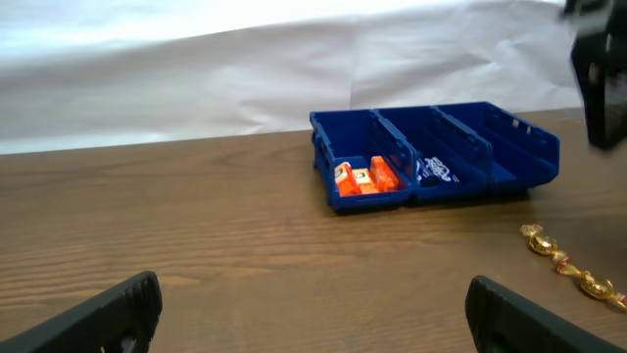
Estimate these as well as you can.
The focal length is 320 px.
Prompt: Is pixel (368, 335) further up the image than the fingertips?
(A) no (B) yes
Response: A

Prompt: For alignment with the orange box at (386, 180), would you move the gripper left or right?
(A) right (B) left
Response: A

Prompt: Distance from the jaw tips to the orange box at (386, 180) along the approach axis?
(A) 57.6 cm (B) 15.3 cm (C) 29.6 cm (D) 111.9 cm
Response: C

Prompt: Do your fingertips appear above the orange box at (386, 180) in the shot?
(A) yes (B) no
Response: B

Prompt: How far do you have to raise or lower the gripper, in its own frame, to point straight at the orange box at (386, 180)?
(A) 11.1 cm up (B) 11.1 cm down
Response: B

